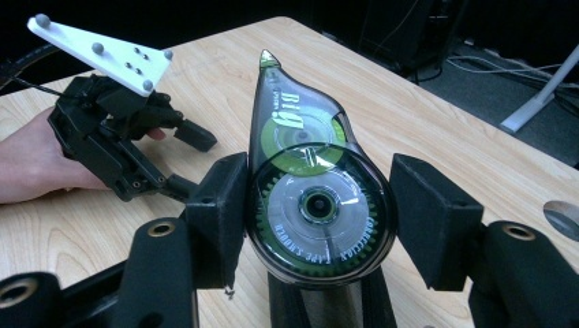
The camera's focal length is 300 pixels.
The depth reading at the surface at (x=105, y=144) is 221 millimetres.
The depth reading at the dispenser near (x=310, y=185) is 89 millimetres.
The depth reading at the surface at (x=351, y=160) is 91 millimetres.
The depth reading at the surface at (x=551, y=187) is 323 millimetres.
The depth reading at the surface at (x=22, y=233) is 255 millimetres.
